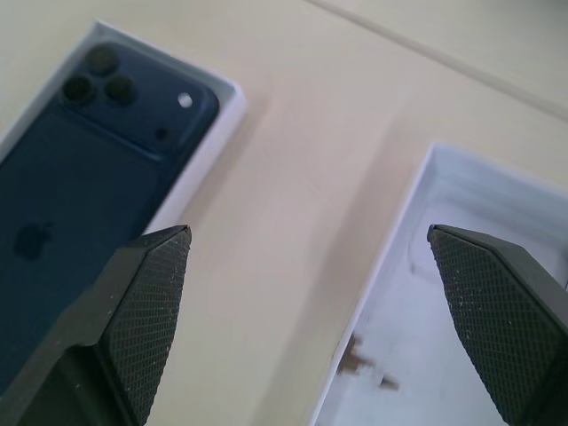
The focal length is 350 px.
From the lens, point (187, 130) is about 172 millimeters away.
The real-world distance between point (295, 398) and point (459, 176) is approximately 135 millimeters.
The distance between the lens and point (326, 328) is 166 millimeters.
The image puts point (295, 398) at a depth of 160 millimeters.
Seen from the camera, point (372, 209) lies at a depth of 179 millimeters.
